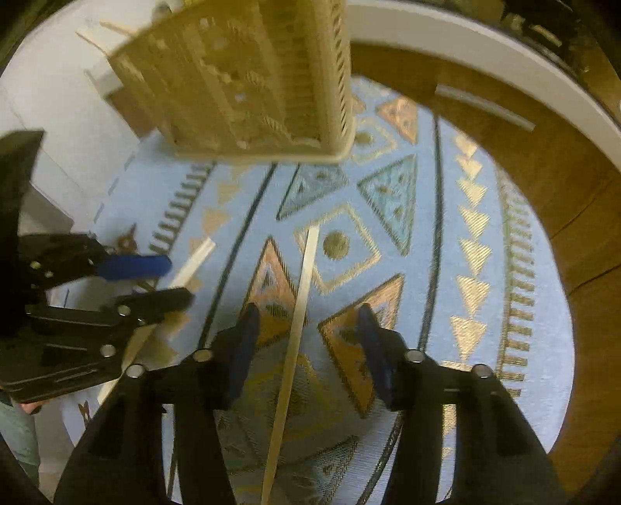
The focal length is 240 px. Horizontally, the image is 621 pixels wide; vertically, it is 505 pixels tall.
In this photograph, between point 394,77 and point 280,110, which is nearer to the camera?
point 280,110

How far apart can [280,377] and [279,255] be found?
8.1 cm

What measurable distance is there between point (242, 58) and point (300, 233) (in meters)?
0.12

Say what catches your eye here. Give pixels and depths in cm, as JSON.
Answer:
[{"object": "single flat chopstick", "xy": [299, 311], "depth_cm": 14.6}]

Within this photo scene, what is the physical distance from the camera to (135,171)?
0.24 m

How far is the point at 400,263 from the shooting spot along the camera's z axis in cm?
14.8

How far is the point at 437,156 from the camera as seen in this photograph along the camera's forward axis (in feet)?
0.57

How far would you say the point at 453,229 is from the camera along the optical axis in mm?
150

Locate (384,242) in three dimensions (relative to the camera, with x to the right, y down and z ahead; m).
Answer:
(0.050, -0.007, 0.154)

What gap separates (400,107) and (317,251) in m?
0.18

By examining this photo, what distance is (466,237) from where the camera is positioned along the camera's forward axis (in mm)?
146

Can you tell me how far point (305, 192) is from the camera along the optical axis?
0.582 feet

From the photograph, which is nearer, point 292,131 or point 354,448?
point 354,448

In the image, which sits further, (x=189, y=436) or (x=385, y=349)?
(x=385, y=349)

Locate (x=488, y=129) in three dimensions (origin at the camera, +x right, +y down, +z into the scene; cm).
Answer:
(22.7, -15.6, 20.8)

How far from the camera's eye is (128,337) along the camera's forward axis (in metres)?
0.10

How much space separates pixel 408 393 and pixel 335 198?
13.8 centimetres

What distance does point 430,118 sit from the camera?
19.2 cm
